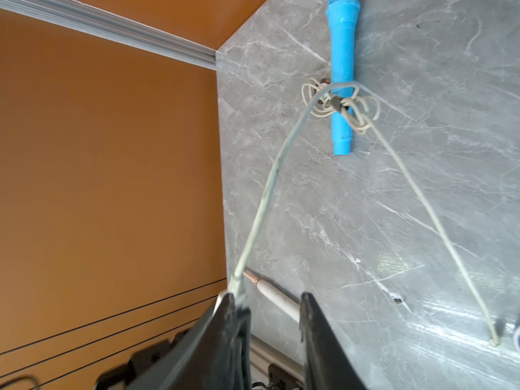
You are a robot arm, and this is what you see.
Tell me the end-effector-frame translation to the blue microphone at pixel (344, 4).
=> 10.4 cm to the right; 12.7 cm up; 34.1 cm forward
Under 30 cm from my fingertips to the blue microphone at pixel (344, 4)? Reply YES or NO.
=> NO
